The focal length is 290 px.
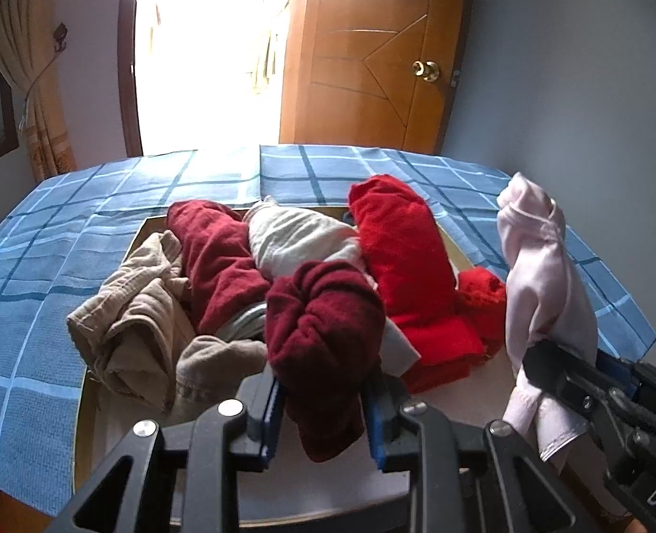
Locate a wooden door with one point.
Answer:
(369, 55)

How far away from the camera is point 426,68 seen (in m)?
0.629

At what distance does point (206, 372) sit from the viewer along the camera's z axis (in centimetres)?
11.9

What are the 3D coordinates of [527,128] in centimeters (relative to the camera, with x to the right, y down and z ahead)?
(52.0, -36.5, 56.1)

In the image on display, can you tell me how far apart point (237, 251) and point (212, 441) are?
157 millimetres

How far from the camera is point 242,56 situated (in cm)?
187.0

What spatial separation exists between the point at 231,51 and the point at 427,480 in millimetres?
2631

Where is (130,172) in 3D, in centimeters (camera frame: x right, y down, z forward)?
(-35.1, -17.3, 41.1)

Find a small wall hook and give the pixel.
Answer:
(61, 36)

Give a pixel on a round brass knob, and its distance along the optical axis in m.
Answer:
[425,69], 0.631 m

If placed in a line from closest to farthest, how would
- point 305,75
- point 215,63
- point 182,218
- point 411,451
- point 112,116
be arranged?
point 411,451 → point 182,218 → point 112,116 → point 305,75 → point 215,63

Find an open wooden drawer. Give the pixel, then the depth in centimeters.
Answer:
(93, 411), 11.7 centimeters

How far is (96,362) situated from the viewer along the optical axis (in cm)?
11.1

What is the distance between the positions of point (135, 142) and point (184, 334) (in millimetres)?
1175

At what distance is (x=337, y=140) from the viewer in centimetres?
108.0

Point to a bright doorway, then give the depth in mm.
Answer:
(207, 51), 1664 mm

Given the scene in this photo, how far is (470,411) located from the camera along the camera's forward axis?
0.546ft

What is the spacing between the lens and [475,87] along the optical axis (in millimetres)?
631

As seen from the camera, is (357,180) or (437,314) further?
(357,180)

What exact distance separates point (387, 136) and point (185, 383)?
935 millimetres

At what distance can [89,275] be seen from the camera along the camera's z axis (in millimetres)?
214

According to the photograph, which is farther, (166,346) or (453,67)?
(453,67)
